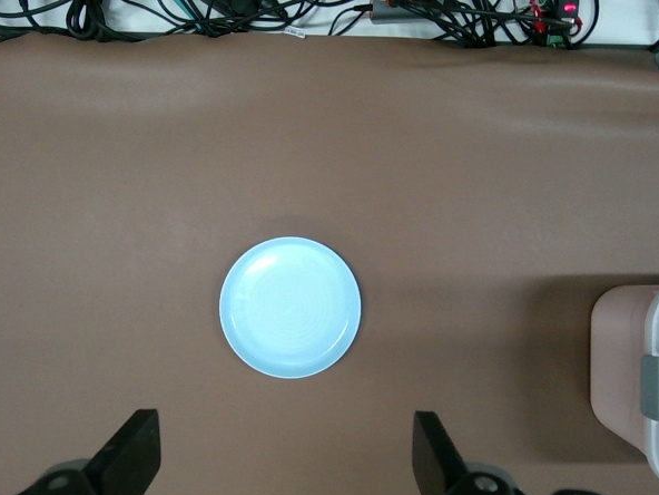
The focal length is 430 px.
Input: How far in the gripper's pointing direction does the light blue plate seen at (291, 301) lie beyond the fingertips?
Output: That'd be 41.5 cm.
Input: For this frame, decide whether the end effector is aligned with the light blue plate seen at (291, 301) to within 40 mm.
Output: Yes.
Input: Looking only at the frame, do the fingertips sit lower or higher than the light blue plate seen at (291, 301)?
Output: The fingertips are lower in the frame.
